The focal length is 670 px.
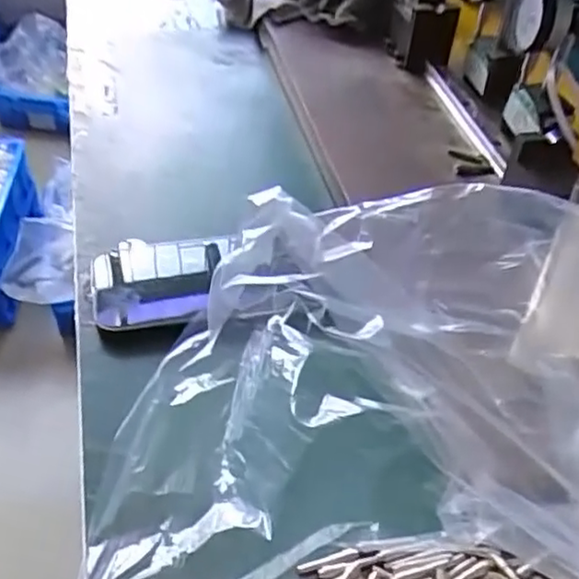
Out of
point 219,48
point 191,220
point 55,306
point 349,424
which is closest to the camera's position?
point 349,424

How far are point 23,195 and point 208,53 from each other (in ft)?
3.492

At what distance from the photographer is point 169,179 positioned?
0.516 metres

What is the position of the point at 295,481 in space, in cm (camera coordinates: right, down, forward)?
(0.3, 8.2, 27.5)

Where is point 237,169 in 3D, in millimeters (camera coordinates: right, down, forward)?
(-39, -86, 508)

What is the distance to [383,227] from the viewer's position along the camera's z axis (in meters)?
0.298

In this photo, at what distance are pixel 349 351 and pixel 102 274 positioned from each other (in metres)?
0.204

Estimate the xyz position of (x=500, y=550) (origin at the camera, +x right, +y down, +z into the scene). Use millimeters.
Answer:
(99, 122, 301)

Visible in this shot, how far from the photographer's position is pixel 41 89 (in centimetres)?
202.9

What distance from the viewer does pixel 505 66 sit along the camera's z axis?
544mm

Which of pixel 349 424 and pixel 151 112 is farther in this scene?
pixel 151 112

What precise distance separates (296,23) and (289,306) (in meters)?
0.436

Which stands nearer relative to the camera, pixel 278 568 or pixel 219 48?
pixel 278 568

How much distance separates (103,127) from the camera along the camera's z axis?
597mm

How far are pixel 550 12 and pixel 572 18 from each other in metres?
0.016

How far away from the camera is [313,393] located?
288mm

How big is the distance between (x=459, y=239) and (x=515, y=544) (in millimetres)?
143

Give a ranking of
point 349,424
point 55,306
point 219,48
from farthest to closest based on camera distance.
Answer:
point 55,306 > point 219,48 > point 349,424

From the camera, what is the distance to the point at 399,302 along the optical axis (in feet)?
1.012

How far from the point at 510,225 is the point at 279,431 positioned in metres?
0.133

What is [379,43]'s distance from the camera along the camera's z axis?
652 millimetres

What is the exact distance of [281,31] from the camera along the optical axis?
68.5 centimetres
